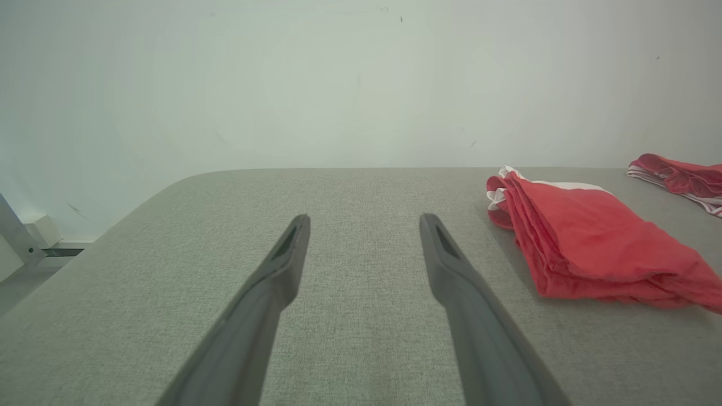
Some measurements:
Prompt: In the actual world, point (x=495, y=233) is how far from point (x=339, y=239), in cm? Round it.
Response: 18 centimeters

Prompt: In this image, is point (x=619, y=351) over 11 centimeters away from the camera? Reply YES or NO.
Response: YES

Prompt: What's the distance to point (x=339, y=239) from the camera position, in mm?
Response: 302 millimeters

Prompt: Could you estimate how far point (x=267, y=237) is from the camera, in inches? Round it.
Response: 12 inches

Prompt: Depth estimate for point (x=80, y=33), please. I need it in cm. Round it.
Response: 52 centimeters

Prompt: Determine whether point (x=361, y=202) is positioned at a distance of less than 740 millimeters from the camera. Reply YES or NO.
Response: YES

